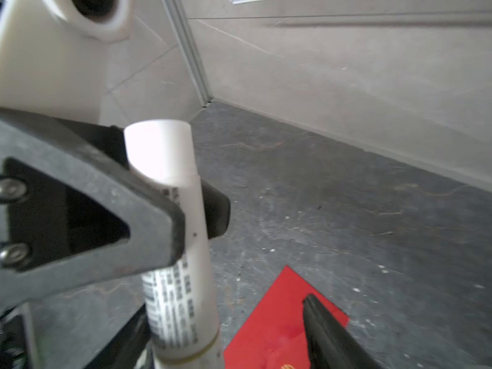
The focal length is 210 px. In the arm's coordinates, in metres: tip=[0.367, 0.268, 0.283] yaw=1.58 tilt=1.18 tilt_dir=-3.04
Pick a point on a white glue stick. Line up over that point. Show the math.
White glue stick: at (176, 303)
Where the gripper would land: (232, 302)
Error right in the image ≈ -0.010 m
Error up in the image ≈ -0.007 m
Image right, in the arm's axes = (cos(yaw), sin(yaw)) = (cos(1.58), sin(1.58)) = (-0.009, 1.000)
Image up, in the arm's axes = (-sin(yaw), cos(yaw)) = (-1.000, -0.009)
Move = error right × image right + error up × image up = -0.010 × (-0.009, 1.000) + (-0.007) × (-1.000, -0.009) = (0.007, -0.010) m
Goal = tip + move = (0.367, 0.268) + (0.007, -0.010) = (0.374, 0.258) m
Length of the move = √(0.007² + (-0.010)²) = 0.012 m
Lined up to begin with (within 0.02 m)? 0.012 < 0.02, so yes
